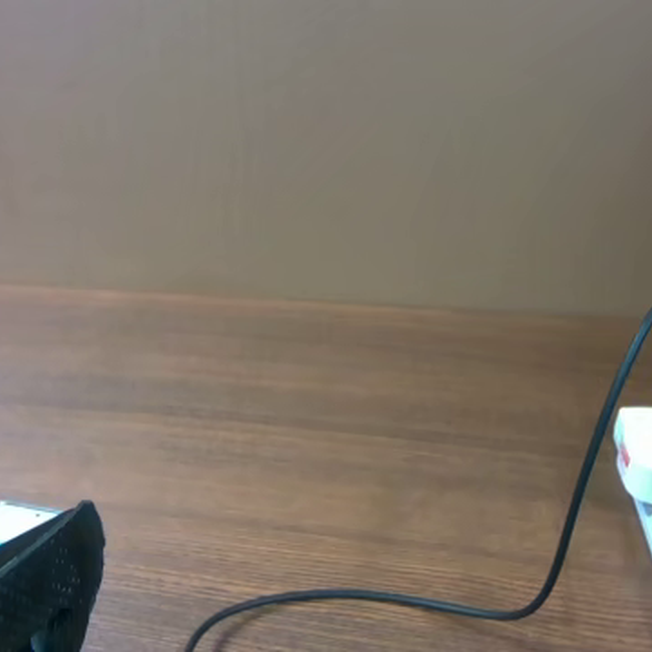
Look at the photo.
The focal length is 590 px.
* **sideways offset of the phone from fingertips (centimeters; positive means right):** -22.4
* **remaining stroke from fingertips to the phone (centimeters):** 18.8
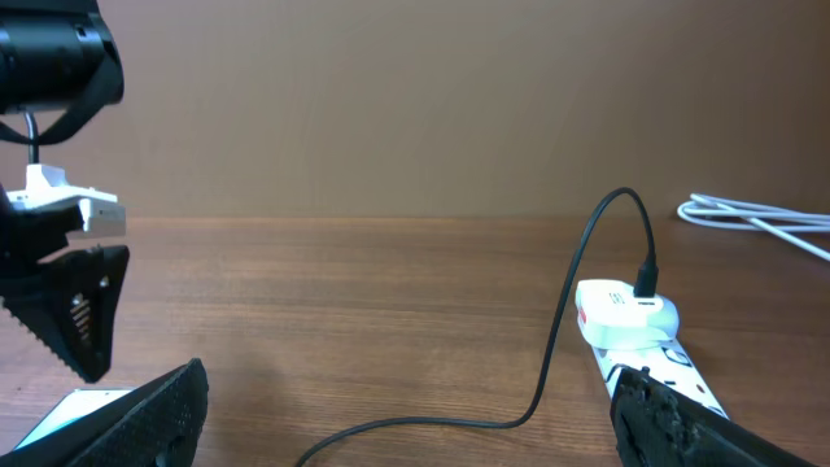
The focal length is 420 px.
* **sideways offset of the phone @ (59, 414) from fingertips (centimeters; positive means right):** -27.4
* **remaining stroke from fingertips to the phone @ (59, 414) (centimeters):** 16.2
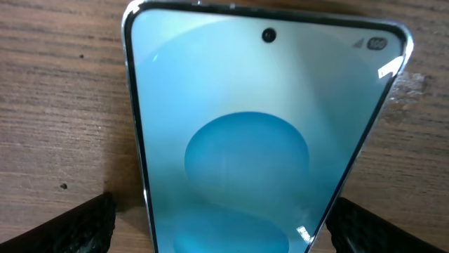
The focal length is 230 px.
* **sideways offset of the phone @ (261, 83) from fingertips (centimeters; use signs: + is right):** 1.0
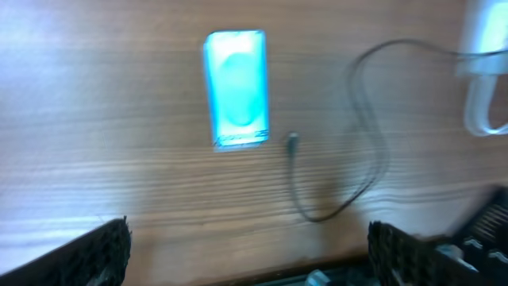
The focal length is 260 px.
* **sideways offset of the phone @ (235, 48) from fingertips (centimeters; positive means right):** -2.4
